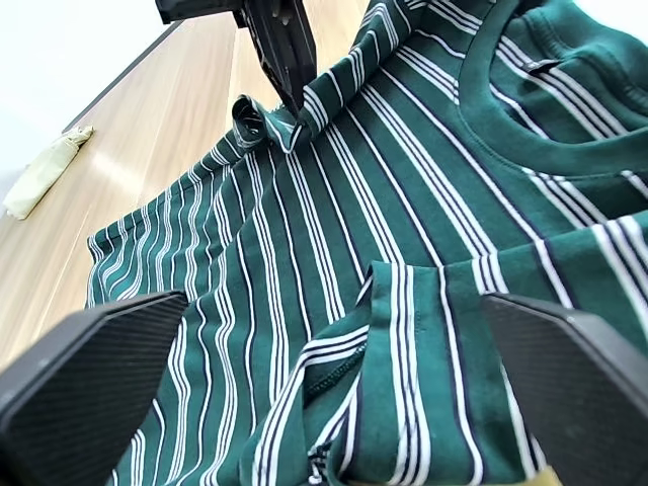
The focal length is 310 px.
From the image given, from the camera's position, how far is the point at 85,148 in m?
0.57

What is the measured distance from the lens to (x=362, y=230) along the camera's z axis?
170mm

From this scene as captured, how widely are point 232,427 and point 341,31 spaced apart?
32.9 cm

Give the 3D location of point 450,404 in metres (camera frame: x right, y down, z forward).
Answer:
(0.042, 0.048, 0.107)

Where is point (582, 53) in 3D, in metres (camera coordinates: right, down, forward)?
(0.117, -0.098, 0.139)

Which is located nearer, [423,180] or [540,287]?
[540,287]

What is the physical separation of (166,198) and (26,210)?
1.553 feet

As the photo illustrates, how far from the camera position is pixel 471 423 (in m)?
0.10

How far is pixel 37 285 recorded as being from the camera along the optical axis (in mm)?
385

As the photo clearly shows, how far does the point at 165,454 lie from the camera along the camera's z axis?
0.560ft

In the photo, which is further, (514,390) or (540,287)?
(540,287)

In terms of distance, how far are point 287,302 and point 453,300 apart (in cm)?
9.0

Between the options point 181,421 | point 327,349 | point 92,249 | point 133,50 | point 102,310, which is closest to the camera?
point 102,310

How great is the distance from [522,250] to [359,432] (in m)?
0.09

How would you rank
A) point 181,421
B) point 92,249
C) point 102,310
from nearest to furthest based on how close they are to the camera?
point 102,310 → point 181,421 → point 92,249

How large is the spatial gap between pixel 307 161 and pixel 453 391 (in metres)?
0.17

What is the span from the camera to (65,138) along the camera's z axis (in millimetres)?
580

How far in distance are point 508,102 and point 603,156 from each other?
5.6 centimetres

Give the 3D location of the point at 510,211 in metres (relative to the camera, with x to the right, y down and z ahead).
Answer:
(0.079, -0.024, 0.134)

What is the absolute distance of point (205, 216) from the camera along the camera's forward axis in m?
0.26

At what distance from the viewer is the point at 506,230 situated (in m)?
0.13

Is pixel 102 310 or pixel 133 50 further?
pixel 133 50

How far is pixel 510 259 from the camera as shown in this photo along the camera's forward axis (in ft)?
0.40
